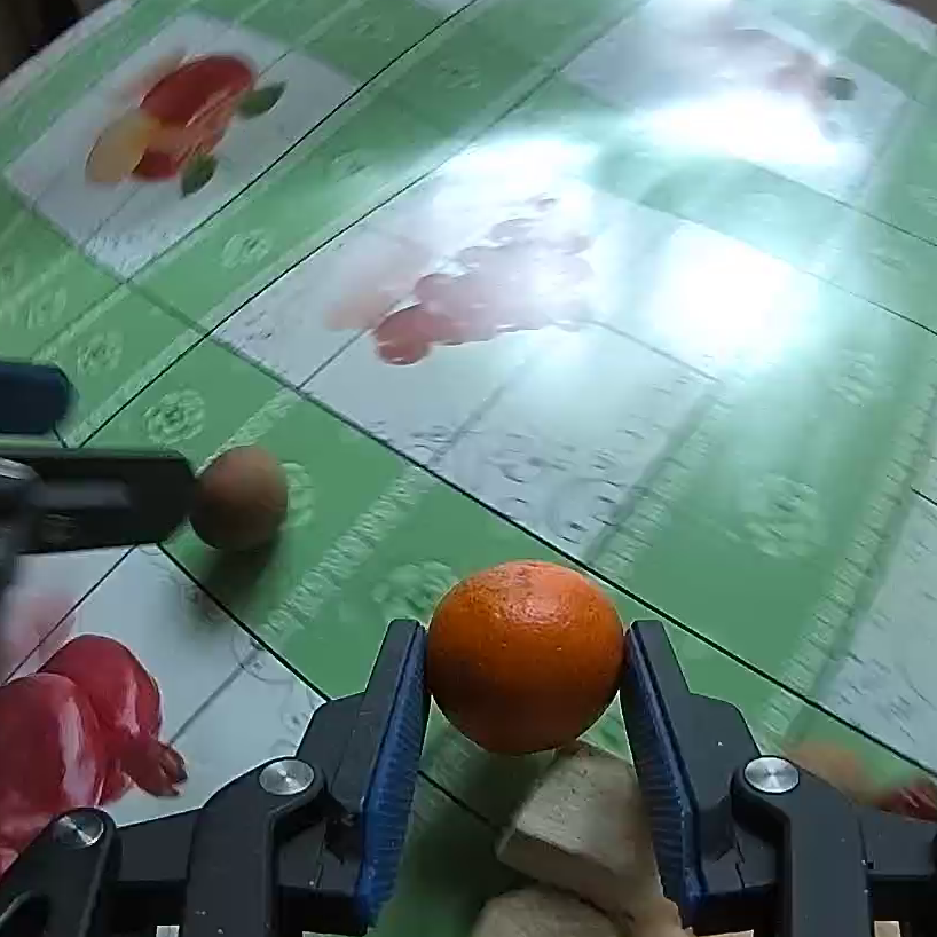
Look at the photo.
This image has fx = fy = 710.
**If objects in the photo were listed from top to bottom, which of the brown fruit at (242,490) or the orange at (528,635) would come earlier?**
the brown fruit

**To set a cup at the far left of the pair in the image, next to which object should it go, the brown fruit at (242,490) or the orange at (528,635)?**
the brown fruit

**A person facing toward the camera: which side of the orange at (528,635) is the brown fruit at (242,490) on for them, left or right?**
right

